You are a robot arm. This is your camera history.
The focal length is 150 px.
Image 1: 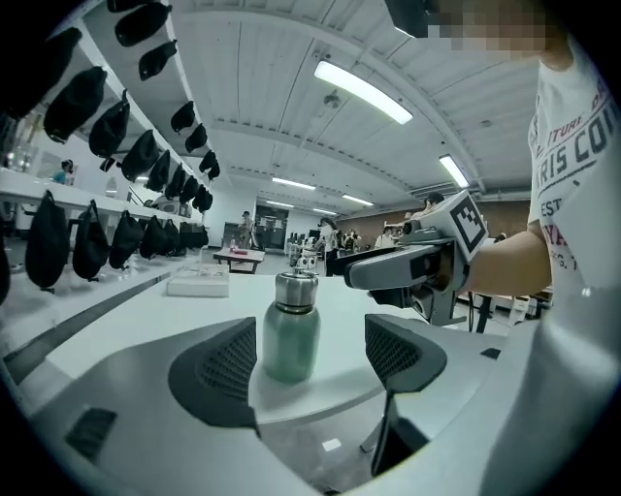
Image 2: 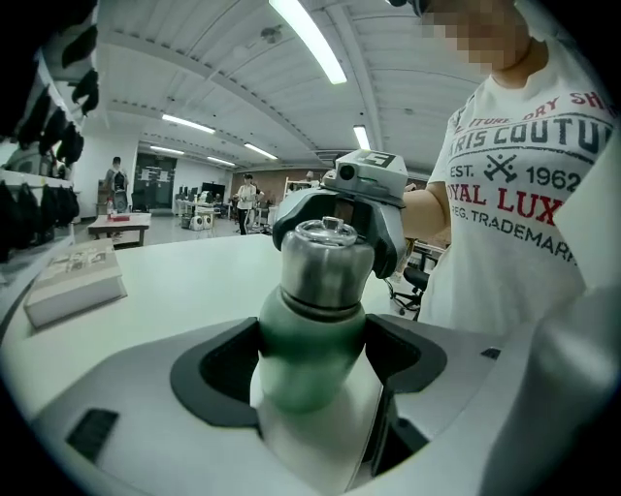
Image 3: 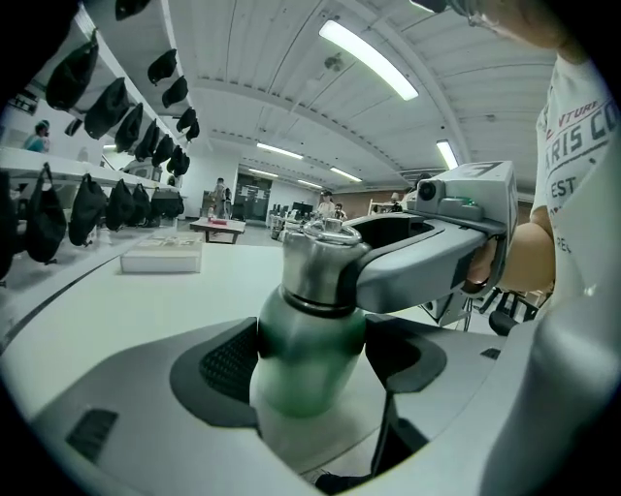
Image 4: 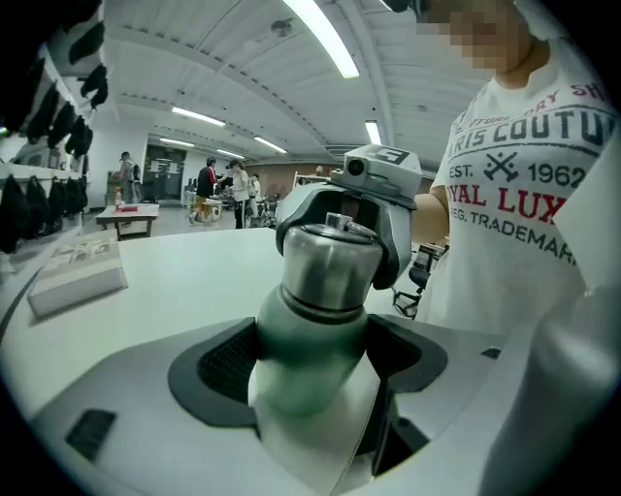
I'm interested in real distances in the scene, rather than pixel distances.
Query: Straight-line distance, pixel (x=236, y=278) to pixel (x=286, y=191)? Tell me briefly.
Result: I'd say 4.62 m.
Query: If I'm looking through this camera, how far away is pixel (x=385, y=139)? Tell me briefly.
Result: 2.63 m or so.
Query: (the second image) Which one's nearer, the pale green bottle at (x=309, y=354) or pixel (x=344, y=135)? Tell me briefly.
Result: The pale green bottle at (x=309, y=354), I think.
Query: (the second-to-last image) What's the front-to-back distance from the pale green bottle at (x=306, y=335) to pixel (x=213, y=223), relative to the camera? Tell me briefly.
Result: 1.57 m.
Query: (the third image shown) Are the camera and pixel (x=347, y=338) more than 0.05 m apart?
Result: Yes
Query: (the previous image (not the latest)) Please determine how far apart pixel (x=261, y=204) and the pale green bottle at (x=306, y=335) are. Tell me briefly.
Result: They're about 5.32 m apart.
